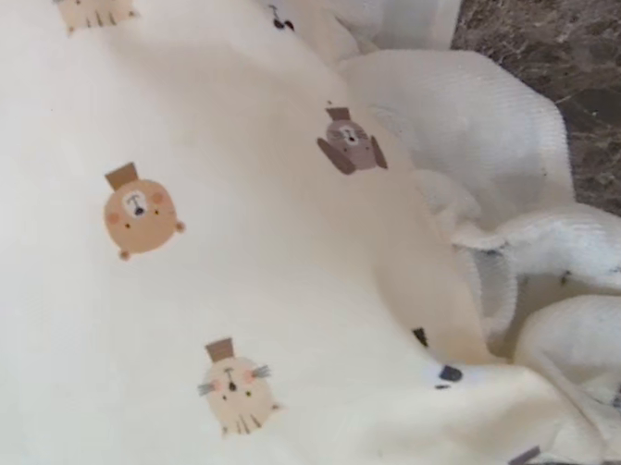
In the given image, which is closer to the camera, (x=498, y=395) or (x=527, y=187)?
(x=498, y=395)

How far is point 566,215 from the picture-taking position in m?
0.259

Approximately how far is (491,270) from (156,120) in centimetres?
14.6

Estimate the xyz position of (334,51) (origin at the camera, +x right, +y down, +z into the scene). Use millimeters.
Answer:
(9, -73, 263)

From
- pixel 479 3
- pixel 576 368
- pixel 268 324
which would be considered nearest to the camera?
pixel 268 324

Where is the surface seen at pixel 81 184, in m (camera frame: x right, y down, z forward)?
(-0.083, -0.017, 0.217)

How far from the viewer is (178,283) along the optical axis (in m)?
0.219

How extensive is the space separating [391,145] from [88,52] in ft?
0.411

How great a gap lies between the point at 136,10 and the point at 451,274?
0.496 feet

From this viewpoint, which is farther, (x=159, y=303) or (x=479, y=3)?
(x=479, y=3)

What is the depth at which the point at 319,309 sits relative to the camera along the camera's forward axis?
214mm

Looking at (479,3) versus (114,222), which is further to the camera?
(479,3)

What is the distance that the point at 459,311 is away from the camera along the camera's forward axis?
24.2 cm

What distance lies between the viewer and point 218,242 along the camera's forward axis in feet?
0.702

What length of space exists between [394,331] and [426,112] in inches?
4.12

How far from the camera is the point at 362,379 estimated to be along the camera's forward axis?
210 millimetres

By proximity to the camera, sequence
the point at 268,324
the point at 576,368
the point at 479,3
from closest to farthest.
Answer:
the point at 268,324 → the point at 576,368 → the point at 479,3

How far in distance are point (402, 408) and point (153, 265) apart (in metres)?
0.095

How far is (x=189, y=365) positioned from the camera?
0.732 feet

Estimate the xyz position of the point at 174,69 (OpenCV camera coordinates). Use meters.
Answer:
(-0.050, -0.055, 0.217)

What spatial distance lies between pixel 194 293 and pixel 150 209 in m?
0.032

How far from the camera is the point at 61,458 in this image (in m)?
0.234

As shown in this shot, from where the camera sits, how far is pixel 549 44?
30.7cm
